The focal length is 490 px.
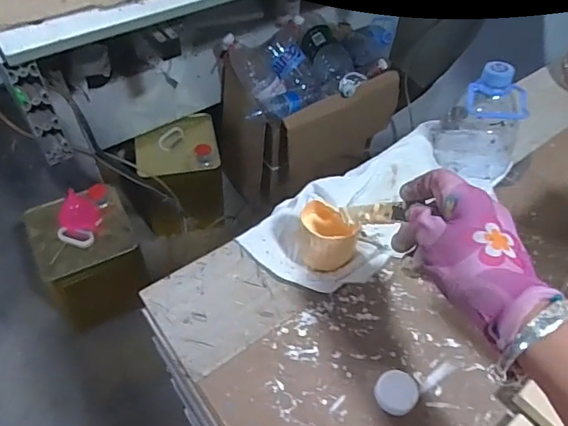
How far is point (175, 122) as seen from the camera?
1530mm

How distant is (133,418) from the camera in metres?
1.243

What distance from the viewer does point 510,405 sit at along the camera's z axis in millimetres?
435

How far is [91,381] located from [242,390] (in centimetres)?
103.2

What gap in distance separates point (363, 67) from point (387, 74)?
0.104 m

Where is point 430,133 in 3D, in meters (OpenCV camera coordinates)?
(0.195, -0.105, 0.646)

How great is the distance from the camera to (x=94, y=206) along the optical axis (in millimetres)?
1297

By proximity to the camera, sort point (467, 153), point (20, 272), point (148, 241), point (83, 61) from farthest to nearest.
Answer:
point (148, 241)
point (20, 272)
point (83, 61)
point (467, 153)

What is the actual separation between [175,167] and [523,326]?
136.1 centimetres

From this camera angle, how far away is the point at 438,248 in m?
0.318

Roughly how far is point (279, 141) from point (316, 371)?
3.317 feet

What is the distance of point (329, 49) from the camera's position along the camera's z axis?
4.635ft

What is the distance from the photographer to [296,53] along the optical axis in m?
1.389

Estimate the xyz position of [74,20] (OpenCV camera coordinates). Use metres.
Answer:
(-0.362, -0.334, 0.843)

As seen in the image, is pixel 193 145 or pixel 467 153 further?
pixel 193 145

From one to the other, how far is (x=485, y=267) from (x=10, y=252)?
1.501 meters

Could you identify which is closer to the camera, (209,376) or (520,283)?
(520,283)

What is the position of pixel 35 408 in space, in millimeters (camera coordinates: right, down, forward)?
(-650, 513, 1273)

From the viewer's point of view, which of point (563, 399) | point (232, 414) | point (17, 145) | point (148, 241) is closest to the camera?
point (563, 399)

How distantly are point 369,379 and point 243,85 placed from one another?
3.594 feet

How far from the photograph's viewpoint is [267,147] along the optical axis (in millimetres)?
1423

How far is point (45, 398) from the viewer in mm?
1292

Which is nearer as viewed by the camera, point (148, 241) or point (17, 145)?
point (148, 241)
